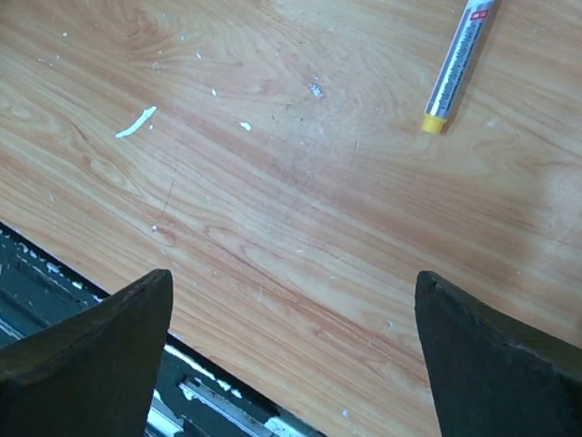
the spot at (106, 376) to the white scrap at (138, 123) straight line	20.9 cm
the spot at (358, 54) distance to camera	22.8 cm
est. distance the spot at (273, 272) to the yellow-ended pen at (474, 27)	15.4 cm
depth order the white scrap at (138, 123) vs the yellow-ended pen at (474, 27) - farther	the white scrap
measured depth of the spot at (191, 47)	26.0 cm
